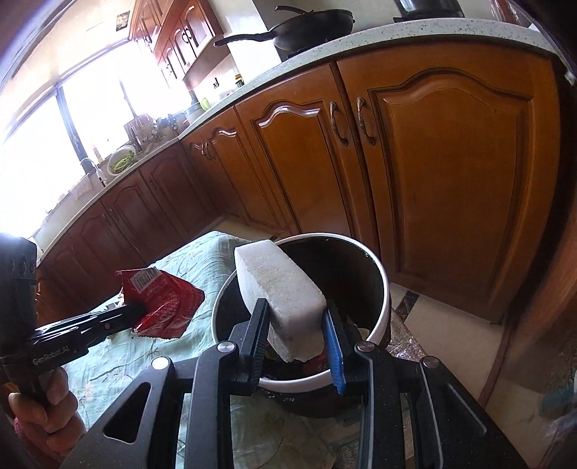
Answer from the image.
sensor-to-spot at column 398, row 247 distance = 60.0cm.
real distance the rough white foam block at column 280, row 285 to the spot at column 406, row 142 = 42.3cm.
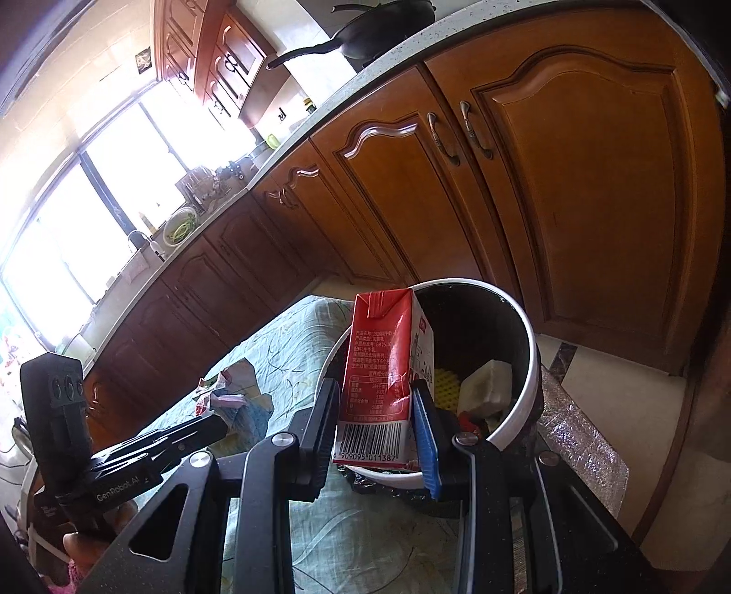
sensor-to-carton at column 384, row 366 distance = 12.0cm.
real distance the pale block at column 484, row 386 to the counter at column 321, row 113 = 66.8cm.
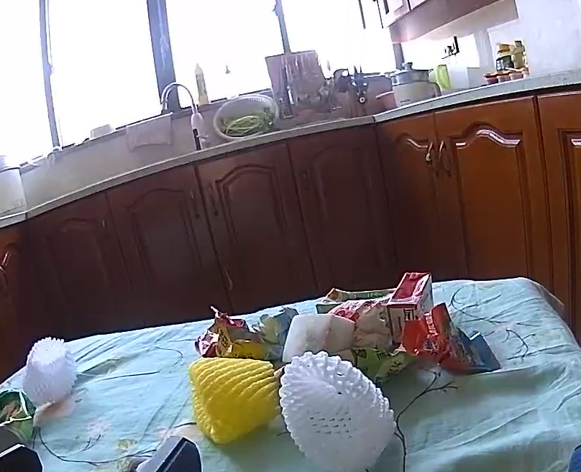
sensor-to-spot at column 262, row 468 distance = 29.2cm.
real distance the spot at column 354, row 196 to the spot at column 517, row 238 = 80.5cm.
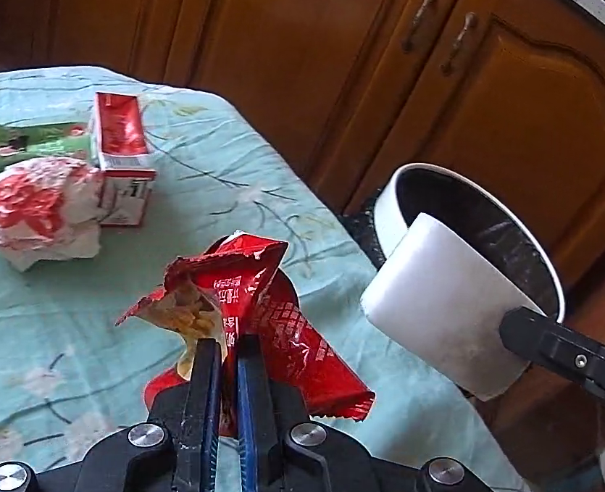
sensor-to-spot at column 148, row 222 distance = 27.5cm.
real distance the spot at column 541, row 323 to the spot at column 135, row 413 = 18.4cm.
